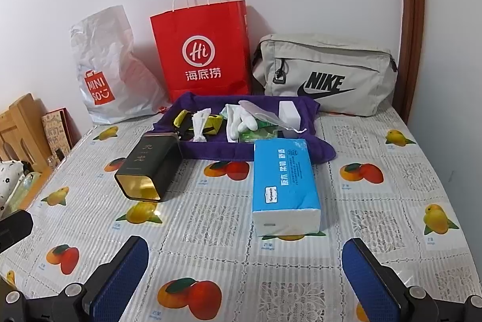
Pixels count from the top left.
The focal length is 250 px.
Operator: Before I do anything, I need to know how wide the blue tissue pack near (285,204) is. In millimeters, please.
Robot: Close to 83 mm.
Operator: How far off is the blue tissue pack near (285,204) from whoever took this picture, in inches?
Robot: Close to 11.9 in.
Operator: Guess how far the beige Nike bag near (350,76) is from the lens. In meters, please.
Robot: Roughly 0.516 m from the viewpoint.
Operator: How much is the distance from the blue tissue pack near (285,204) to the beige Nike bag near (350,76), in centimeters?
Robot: I'd say 39.5 cm.
